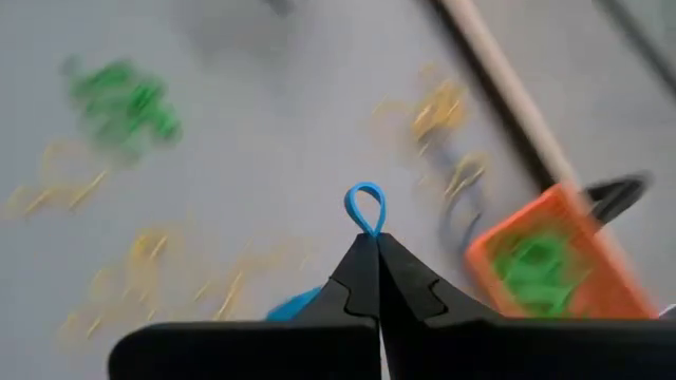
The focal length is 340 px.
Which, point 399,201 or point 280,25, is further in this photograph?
point 280,25

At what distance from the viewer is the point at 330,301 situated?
0.211ft

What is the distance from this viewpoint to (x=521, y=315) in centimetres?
31.8

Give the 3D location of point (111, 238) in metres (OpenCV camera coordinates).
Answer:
(-0.233, 0.046, 0.343)

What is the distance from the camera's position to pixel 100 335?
0.323 metres

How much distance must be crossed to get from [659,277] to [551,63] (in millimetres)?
290

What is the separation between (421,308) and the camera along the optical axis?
0.064 metres

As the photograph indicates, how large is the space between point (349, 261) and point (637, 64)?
1.953 feet

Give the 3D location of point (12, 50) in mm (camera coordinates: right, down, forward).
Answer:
(-368, -157, 379)

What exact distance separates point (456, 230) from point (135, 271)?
0.328 meters

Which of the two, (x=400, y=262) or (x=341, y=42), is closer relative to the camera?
(x=400, y=262)

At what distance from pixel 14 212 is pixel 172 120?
0.178 metres

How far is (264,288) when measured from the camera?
1.119ft

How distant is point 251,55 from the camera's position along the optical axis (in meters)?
0.396

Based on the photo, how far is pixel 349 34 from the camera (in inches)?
16.10

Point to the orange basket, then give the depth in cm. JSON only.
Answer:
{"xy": [549, 267], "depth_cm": 33.1}

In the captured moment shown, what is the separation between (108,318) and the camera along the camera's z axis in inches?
12.84

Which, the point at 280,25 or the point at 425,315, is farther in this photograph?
the point at 280,25

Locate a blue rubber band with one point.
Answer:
(367, 207)
